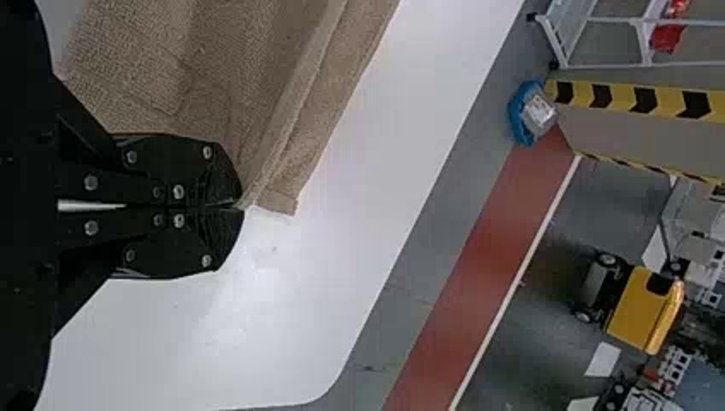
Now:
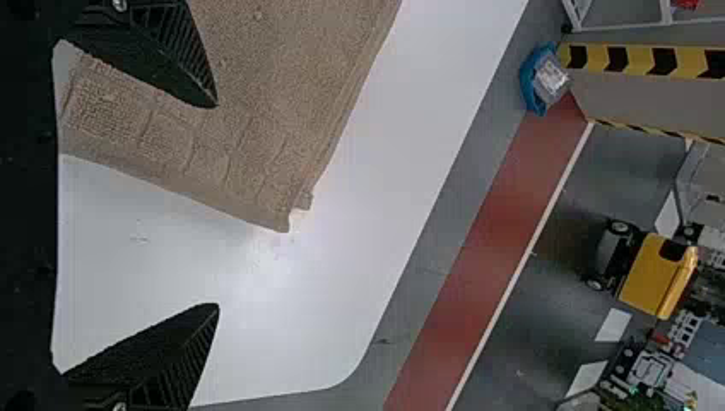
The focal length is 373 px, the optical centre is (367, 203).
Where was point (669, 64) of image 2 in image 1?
[650, 103]
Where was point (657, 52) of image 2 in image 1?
[638, 91]
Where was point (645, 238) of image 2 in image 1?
[632, 272]
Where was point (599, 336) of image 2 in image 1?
[589, 371]
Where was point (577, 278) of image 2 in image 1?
[565, 309]
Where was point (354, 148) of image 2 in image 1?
[339, 161]
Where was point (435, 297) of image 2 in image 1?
[422, 323]
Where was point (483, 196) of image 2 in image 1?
[472, 223]
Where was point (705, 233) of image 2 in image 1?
[691, 269]
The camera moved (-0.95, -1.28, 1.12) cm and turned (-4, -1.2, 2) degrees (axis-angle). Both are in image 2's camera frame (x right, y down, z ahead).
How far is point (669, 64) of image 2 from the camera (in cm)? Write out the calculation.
Same point in image 1: (650, 103)
Lens distortion: small
With the camera's turn undone = (650, 103) rotated by (4, 1.2, -2) degrees = (665, 62)
Shift in x = 665 - 669 = -4 px, too small to triangulate
Estimated depth: about 166.0 cm
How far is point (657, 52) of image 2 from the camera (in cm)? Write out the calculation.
Same point in image 1: (638, 91)
Lens distortion: small
With the camera's turn undone = (638, 91) rotated by (4, 1.2, -2) degrees = (652, 50)
Shift in x = 652 - 657 = -5 px, too small to triangulate
Estimated depth: about 168.4 cm
